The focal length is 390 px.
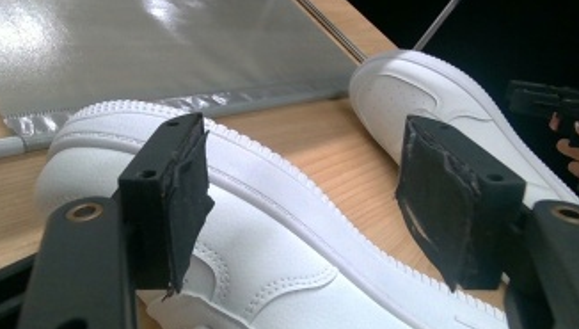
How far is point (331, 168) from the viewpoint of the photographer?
36.3 cm

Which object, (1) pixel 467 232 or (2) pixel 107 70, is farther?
(2) pixel 107 70

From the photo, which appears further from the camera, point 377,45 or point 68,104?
point 377,45

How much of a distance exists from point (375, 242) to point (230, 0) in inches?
13.80

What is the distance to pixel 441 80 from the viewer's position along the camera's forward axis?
0.370m

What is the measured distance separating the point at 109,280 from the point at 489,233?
0.071 meters

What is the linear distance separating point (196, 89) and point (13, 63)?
13.6 centimetres

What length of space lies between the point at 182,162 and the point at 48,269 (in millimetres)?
34

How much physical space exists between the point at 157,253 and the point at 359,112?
359 mm

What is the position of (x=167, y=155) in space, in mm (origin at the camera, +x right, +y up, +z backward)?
(-27, 2, -83)

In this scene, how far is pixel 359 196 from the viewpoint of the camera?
35.6cm

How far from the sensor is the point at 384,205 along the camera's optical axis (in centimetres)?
36.4

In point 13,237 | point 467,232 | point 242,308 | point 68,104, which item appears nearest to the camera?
point 467,232

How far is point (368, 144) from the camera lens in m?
0.420

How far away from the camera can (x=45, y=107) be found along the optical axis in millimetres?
254

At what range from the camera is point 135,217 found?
7.6cm

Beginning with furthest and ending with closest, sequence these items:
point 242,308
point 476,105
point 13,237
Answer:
point 476,105
point 13,237
point 242,308

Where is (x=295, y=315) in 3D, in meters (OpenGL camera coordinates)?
(0.003, -0.064, -0.167)

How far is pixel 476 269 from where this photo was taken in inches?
3.25

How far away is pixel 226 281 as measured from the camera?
16.7 centimetres

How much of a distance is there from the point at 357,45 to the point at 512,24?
0.521m

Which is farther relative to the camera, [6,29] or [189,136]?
[6,29]

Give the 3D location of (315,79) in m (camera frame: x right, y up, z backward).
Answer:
(0.030, 0.102, -0.456)
